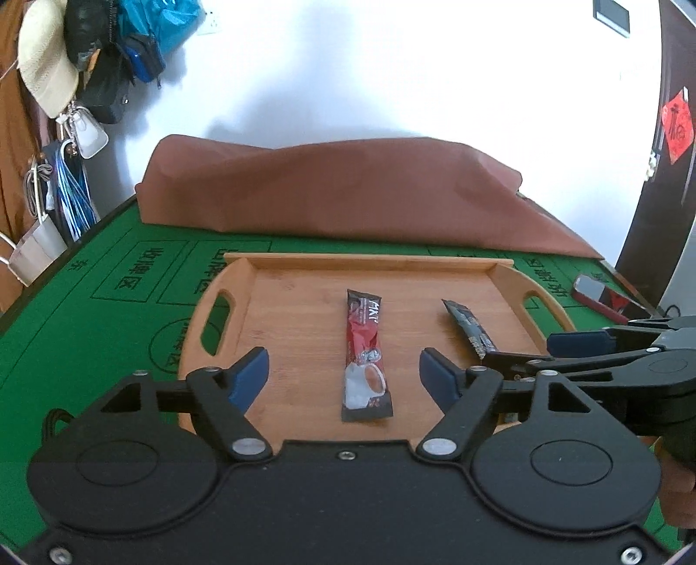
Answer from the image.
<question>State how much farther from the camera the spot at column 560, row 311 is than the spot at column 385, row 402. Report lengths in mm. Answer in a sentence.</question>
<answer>How much farther the spot at column 560, row 311 is than the spot at column 385, row 402 from the camera: 65 mm.</answer>
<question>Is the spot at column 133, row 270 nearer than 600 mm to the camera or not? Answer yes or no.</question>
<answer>Yes</answer>
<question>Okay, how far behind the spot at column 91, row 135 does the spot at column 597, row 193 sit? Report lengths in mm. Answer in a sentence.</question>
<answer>Behind the spot at column 91, row 135, at a greater camera distance, sits the spot at column 597, row 193, by 446 mm.</answer>
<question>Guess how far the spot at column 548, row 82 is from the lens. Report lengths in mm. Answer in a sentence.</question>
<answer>The spot at column 548, row 82 appears at a camera distance of 756 mm.</answer>
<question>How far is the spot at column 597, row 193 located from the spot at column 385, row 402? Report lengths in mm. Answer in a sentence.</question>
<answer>The 3D distance between the spot at column 597, row 193 and the spot at column 385, row 402 comes to 1270 mm.</answer>
